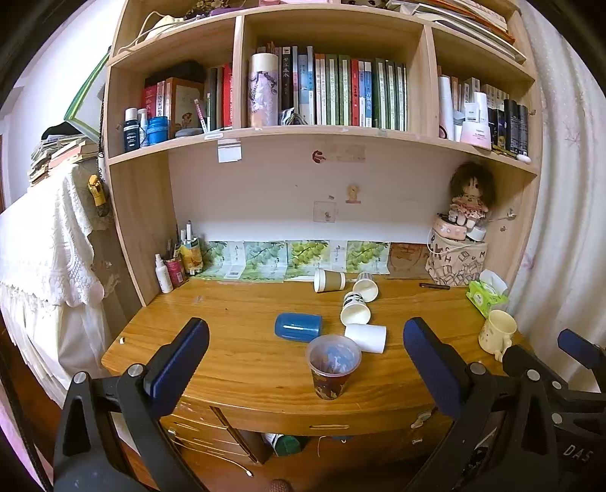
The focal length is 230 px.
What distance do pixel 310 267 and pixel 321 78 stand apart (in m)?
0.607

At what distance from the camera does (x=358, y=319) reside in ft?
1.765

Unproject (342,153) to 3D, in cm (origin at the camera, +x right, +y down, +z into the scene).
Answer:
(12.1, -30.7, 66.5)

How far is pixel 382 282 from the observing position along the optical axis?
2.397ft

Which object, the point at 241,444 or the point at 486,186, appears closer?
the point at 241,444

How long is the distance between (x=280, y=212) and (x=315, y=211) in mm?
114

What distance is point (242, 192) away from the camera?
2.399 ft

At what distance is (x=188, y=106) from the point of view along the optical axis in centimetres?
53.8

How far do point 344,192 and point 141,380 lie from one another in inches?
28.53

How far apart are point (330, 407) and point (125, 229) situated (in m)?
0.661

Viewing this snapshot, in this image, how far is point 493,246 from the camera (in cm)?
59.2

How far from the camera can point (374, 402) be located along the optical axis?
0.354m

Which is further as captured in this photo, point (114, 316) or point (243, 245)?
point (243, 245)

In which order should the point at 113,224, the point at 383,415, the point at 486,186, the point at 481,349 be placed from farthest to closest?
the point at 486,186
the point at 113,224
the point at 481,349
the point at 383,415

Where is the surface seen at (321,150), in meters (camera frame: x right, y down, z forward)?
(0.054, -0.314, 0.666)

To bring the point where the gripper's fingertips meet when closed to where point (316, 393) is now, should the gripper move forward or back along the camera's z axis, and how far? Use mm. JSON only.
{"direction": "forward", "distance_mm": 251}

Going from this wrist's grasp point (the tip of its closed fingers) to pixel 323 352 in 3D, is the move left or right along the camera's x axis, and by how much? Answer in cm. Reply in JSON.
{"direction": "right", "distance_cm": 3.6}

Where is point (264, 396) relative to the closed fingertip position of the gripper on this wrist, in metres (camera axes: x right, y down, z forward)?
(-0.074, 0.235, 0.243)

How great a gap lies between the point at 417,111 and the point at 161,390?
59.6 cm

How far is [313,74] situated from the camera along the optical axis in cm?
44.0

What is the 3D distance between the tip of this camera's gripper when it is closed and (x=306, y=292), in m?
0.567

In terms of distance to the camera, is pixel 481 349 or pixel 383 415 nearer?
pixel 383 415

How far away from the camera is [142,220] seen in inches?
22.95

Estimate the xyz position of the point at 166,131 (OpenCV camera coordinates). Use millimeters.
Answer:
(-370, -329, 485)

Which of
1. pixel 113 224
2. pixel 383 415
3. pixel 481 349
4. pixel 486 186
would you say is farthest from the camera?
pixel 486 186

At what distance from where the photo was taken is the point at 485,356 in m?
0.397

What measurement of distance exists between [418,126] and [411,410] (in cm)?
59.9
